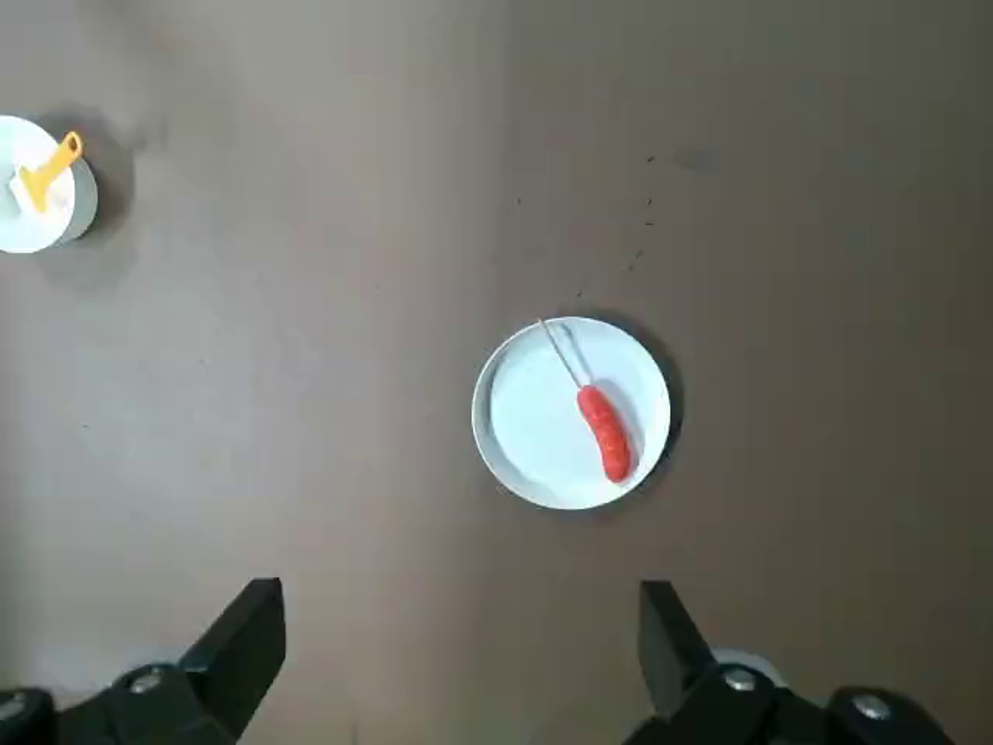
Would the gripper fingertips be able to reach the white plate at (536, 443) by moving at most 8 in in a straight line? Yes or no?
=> No
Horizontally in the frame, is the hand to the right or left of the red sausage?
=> Left
